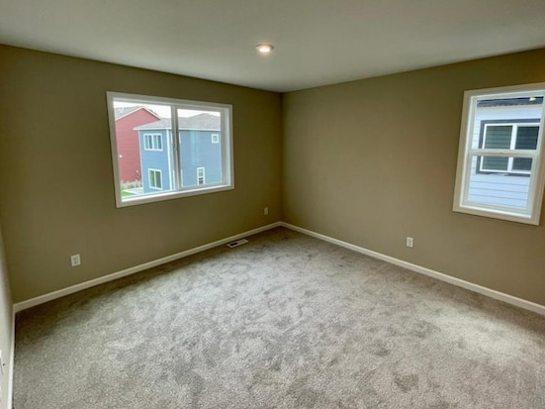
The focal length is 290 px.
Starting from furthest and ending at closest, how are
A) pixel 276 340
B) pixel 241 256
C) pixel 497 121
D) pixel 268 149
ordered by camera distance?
pixel 268 149 > pixel 241 256 > pixel 497 121 > pixel 276 340

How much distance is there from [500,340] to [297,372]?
169 centimetres

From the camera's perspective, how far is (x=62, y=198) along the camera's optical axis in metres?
2.96

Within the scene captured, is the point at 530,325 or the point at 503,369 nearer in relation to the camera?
the point at 503,369

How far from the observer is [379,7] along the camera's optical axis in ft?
5.69

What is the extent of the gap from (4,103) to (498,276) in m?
4.85

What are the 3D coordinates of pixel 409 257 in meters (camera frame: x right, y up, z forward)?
(1.72, -0.67, 3.57)

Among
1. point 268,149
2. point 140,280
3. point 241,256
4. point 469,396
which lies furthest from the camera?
point 268,149

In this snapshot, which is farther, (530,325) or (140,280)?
(140,280)

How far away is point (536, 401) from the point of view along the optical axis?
67.6 inches

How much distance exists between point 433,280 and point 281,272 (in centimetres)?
176

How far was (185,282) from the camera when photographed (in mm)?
3289

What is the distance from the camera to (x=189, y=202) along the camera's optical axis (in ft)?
13.2

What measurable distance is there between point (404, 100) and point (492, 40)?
3.69ft

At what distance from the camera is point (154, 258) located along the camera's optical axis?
12.3ft

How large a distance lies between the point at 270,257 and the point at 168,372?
208cm

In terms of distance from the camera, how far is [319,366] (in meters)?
2.03

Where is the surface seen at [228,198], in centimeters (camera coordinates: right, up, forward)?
(-66, 9, 448)

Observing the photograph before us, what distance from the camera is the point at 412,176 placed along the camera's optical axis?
342 cm

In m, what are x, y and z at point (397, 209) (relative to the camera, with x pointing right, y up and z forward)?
(1.58, -0.06, 3.63)

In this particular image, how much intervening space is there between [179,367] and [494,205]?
3255mm

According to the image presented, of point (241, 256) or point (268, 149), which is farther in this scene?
point (268, 149)

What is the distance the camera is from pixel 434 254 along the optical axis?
3.33m
